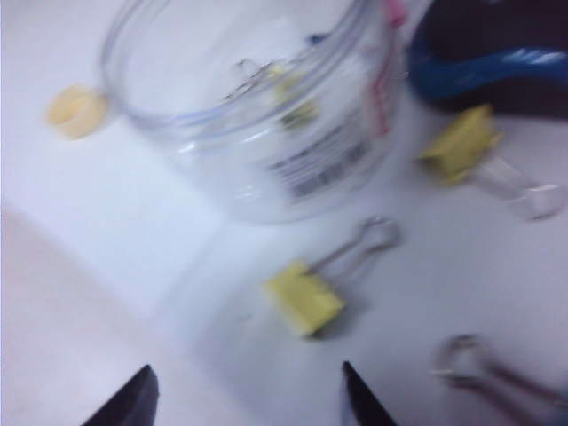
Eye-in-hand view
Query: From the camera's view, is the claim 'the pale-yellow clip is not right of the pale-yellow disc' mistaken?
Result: yes
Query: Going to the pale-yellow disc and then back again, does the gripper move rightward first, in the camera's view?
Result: no
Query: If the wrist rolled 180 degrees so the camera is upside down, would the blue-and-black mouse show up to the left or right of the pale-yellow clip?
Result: left
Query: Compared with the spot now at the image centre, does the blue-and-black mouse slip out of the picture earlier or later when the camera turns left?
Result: earlier
